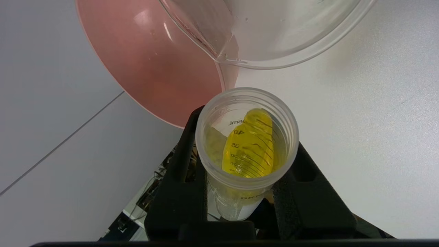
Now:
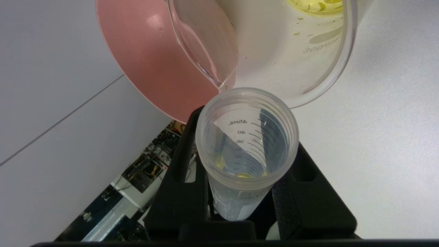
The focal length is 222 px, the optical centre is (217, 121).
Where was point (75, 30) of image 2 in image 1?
[64, 43]
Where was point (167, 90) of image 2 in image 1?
[165, 94]
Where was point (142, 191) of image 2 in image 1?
hidden
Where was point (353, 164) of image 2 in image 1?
[390, 152]
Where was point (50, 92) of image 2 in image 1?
[42, 113]
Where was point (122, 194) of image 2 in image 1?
[138, 224]
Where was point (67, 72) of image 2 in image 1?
[59, 89]
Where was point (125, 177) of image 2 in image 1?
[140, 205]
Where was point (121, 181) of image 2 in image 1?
[136, 211]
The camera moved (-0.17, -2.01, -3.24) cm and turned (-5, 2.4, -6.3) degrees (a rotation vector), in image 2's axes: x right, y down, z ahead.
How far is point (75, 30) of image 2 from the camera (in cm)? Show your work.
Match in image 1: (64, 43)
Lens distortion: small
With the camera's turn undone = (64, 43) rotated by (5, -2.4, 6.3) degrees = (55, -1)
Shift in y = -1 - 30 = -31 px
Pixels from centre = -1 - 121 = -122 px
Depth = (focal length * move down - pixels from centre * move ahead) / shift = (222 * (-2.01) - (-122) * (-3.24)) / (-31) = (-446.22 - 395.28) / (-31) = -841.5 / (-31) = 27.1 cm
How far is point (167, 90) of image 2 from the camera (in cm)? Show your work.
Match in image 1: (165, 94)
Lens distortion: small
With the camera's turn undone = (165, 94) rotated by (5, -2.4, 6.3) degrees = (159, 67)
Shift in y = 67 - 90 = -23 px
Pixels from centre = 67 - 121 = -54 px
Depth = (focal length * move down - pixels from centre * move ahead) / shift = (222 * (-2.01) - (-54) * (-3.24)) / (-23) = (-446.22 - 174.96) / (-23) = -621.18 / (-23) = 27.0 cm
